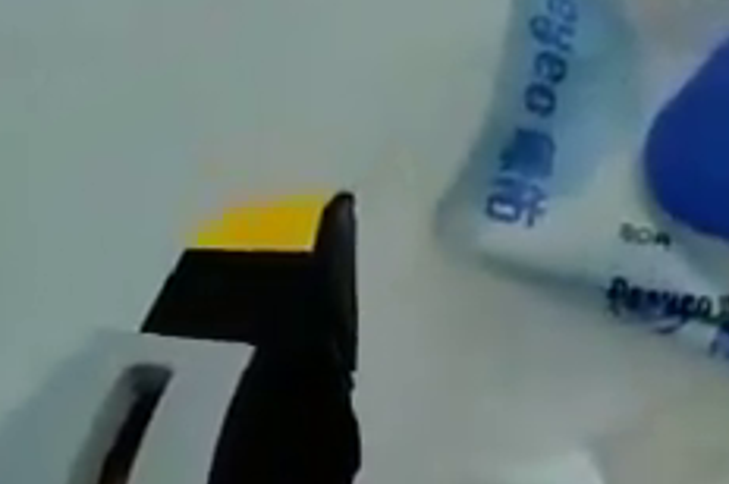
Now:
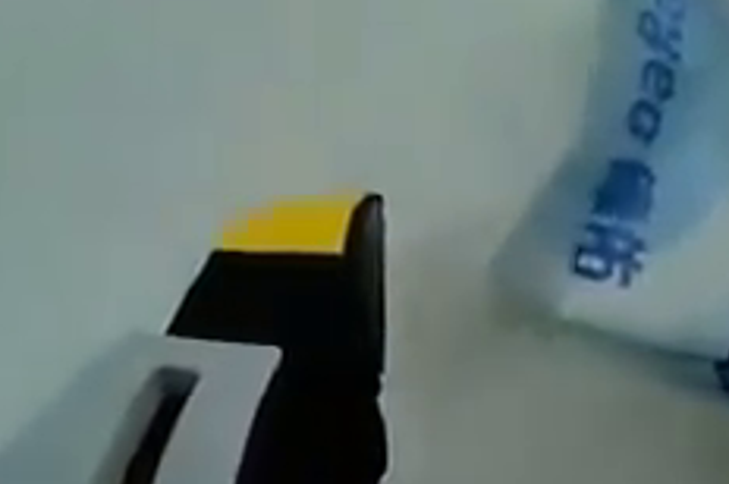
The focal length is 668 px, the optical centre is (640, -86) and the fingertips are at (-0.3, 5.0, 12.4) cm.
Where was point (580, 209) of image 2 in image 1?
[492, 167]
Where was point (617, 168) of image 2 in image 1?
[522, 135]
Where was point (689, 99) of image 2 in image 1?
[582, 81]
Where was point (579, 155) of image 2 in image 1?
[490, 127]
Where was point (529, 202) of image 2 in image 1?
[458, 164]
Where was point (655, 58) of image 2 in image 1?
[546, 50]
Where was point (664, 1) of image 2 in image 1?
[555, 5]
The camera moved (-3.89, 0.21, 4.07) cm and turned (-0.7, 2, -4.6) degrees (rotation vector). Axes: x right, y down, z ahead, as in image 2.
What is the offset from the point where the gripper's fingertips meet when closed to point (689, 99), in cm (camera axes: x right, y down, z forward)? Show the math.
Match in image 1: (582, 81)
Lens distortion: small
Corrected for the turn = (582, 81) rotated by (0.7, -2, 4.6) degrees = (546, 67)
Disparity in x = 546 - 689 = -143 px
Pixels from centre = 546 - 640 = -94 px
Depth = (focal length * move right - pixels from centre * move ahead) / disparity = (668 * (-3.89) - (-94) * 4.07) / (-143) = (-2598.52 - (-382.58)) / (-143) = -2215.94 / (-143) = 15.5 cm
Right of the camera = (x - centre x) * depth / focal length = (689 - 640) * 15.5 / 668 = 1.1 cm
Down from the camera = (y - centre y) * depth / focal length = (99 - (-86)) * 15.5 / 668 = 4.3 cm
From the fingertips = (right, down, depth) - fingertips = (1.1, 4.3, 15.5) - (-0.3, 5.0, 12.4) = (1.4, -0.7, 3.1) cm
Is that point where the fingertips would close? no
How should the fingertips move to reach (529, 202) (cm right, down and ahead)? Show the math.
Match in image 1: (458, 164)
Lens distortion: too large to triangulate
Depth by eye: about 14.3 cm
Right of the camera: about -2.6 cm
Down from the camera: about 6.7 cm
From the fingertips = (right, down, depth) - fingertips = (-2.6, 6.7, 14.3) - (-0.3, 5.0, 12.4) = (-2.3, 1.7, 1.9) cm
Is that point where the fingertips would close? no
